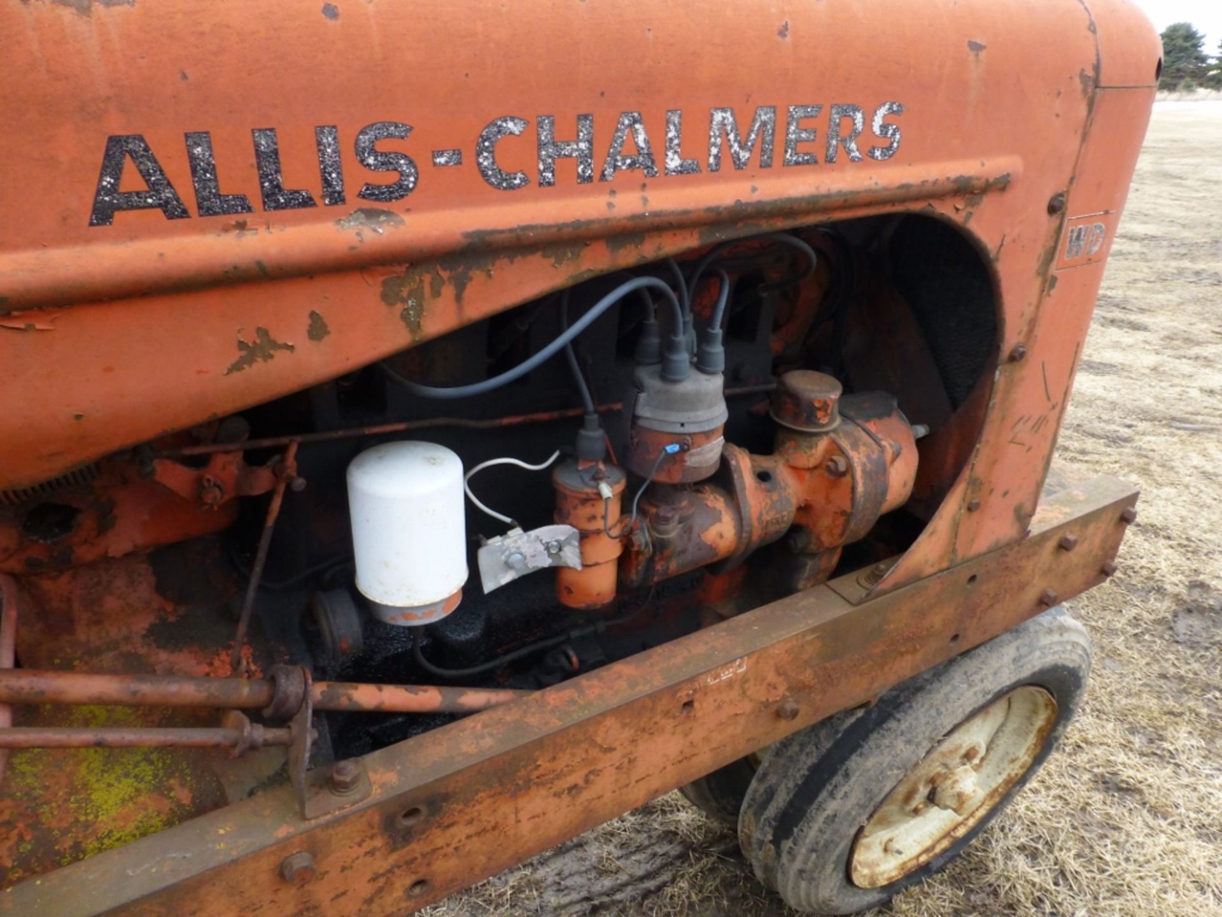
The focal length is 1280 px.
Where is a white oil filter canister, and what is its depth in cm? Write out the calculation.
Pixel: (410, 531)
Endpoints: (402, 443), (417, 624)
Apparent span = sqrt((417 - 402)^2 + (624 - 443)^2) = 182 px
Physical span ≈ 13.8 cm
Depth = focal length * physical span / apparent span = 1280 * 13.8 / 182 = 97.1 cm
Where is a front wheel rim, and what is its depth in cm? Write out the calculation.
Pixel: (953, 788)
Endpoints: (853, 883), (1051, 695)
Apparent span = sqrt((1051 - 853)^2 + (883 - 695)^2) = 273 px
Physical span ≈ 31.4 cm
Depth = focal length * physical span / apparent span = 1280 * 31.4 / 273 = 147.2 cm
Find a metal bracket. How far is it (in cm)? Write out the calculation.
Pixel: (528, 554)
Endpoints: (479, 567), (580, 539)
Apparent span = sqrt((580 - 479)^2 + (567 - 539)^2) = 105 px
Physical span ≈ 8.7 cm
Depth = focal length * physical span / apparent span = 1280 * 8.7 / 105 = 106.1 cm
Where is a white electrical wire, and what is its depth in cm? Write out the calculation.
Pixel: (501, 462)
Endpoints: (468, 499), (557, 449)
Apparent span = sqrt((557 - 468)^2 + (499 - 449)^2) = 102 px
Physical span ≈ 8.6 cm
Depth = focal length * physical span / apparent span = 1280 * 8.6 / 102 = 107.9 cm
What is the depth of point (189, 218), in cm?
74.9
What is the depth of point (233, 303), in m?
0.78
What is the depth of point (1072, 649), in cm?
144.0
